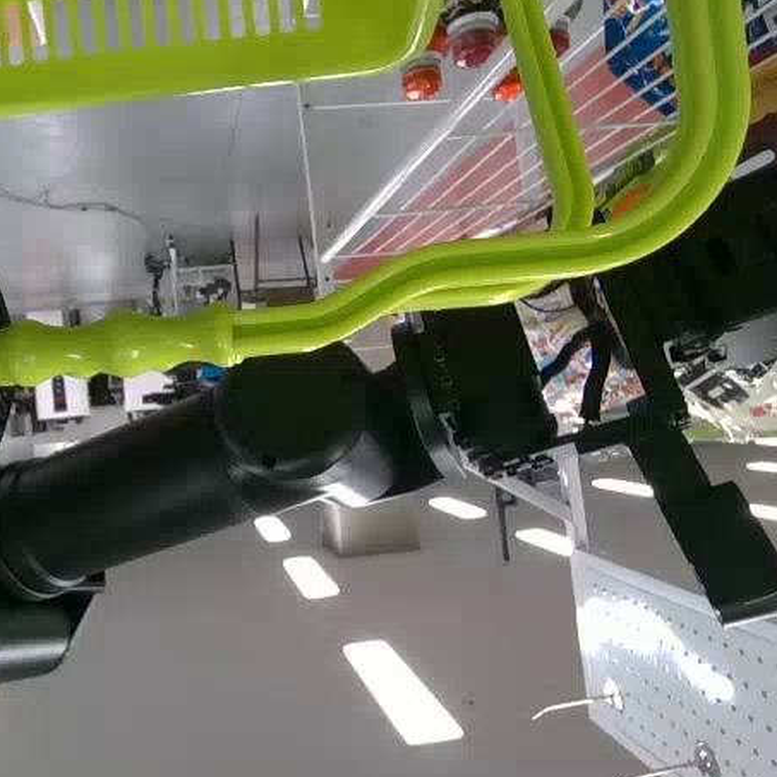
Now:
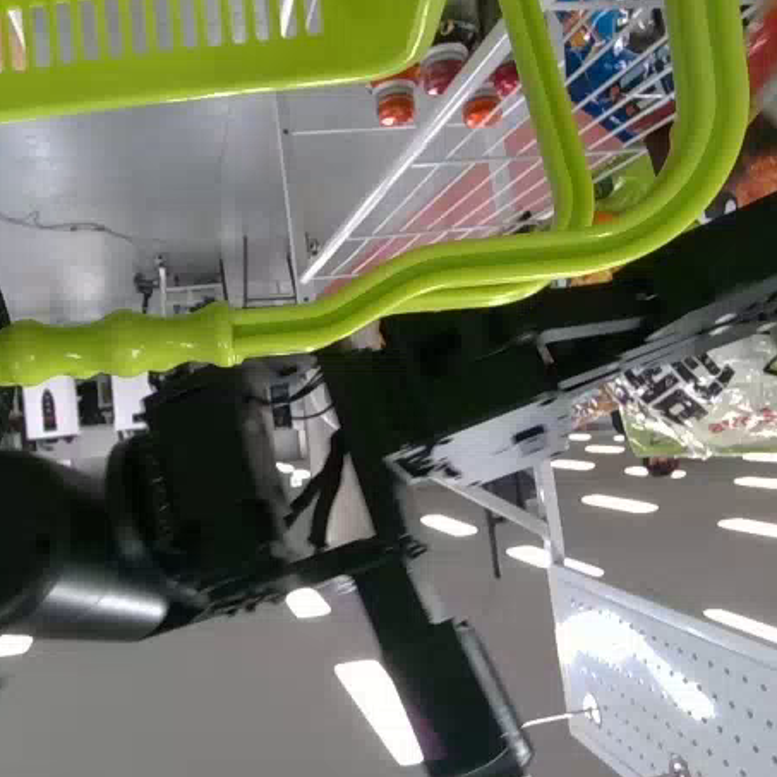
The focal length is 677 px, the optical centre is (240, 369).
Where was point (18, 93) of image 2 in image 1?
moved
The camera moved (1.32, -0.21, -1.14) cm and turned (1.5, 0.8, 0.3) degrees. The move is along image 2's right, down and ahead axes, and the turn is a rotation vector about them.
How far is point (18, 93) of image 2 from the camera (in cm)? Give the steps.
Same point in image 1: it moved, so can't triangulate
Estimated depth ~ 29.3 cm
